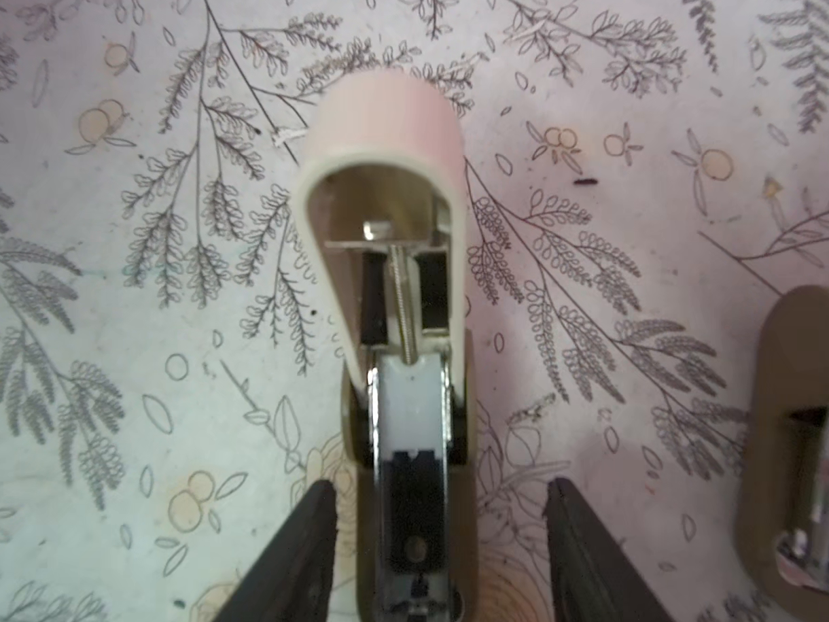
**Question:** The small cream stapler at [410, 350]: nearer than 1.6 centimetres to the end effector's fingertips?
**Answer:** No.

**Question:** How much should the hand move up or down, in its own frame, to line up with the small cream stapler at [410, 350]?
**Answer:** 3.0 centimetres up.

